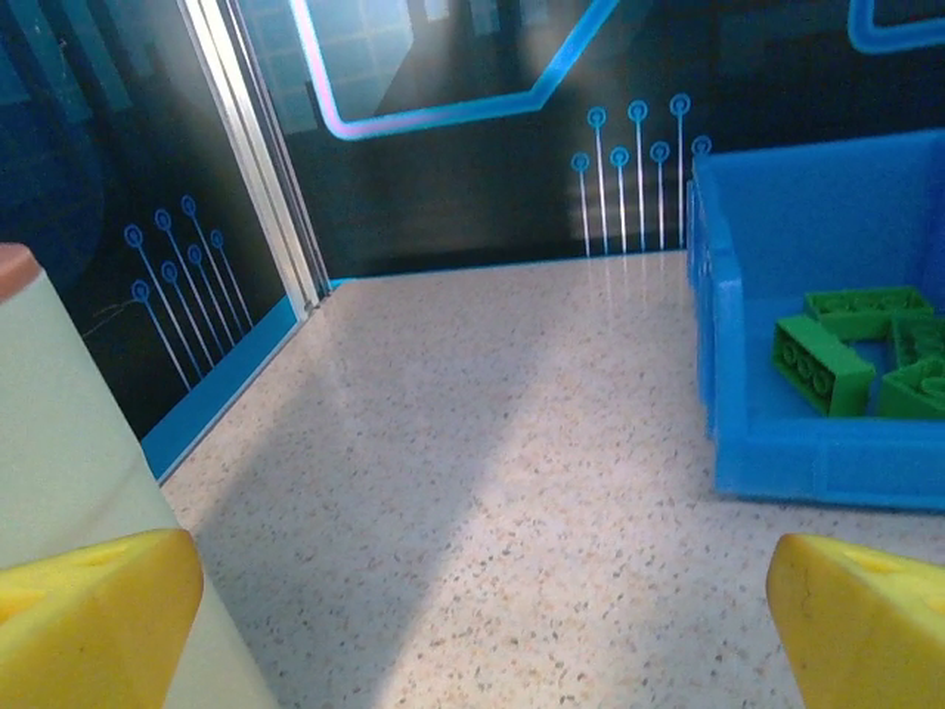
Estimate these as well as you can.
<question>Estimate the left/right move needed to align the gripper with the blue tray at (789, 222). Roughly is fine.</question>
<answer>0.21 metres right</answer>
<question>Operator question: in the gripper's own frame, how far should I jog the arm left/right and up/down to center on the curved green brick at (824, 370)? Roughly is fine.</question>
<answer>0.19 metres right, 0.08 metres down</answer>
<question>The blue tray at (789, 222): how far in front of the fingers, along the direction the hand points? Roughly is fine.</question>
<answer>0.32 metres</answer>
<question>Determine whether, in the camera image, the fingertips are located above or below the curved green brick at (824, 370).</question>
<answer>below</answer>
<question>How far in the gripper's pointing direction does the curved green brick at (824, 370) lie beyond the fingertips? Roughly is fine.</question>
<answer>0.21 metres</answer>
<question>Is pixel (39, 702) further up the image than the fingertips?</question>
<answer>no</answer>
